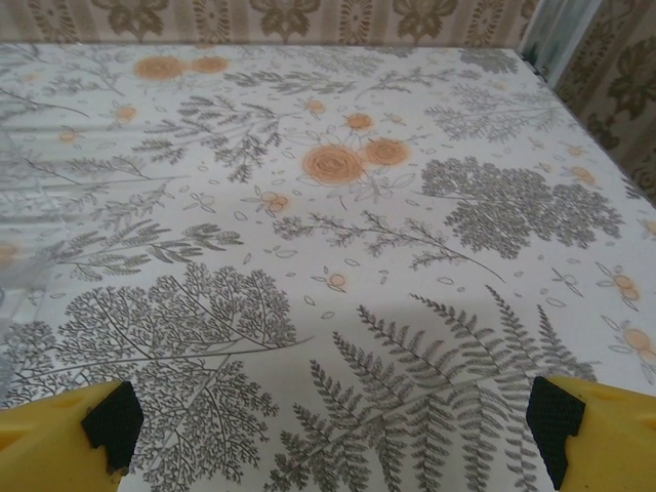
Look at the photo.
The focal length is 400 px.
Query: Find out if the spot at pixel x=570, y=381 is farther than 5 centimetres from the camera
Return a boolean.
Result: True
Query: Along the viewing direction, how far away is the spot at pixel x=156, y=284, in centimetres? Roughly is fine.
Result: 20 centimetres
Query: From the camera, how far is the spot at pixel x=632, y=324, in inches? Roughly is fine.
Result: 8 inches
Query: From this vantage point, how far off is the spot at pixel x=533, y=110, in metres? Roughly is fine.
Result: 0.34 metres
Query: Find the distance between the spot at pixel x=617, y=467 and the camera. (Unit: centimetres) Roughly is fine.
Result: 7 centimetres
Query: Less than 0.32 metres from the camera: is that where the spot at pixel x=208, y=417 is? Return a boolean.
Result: True
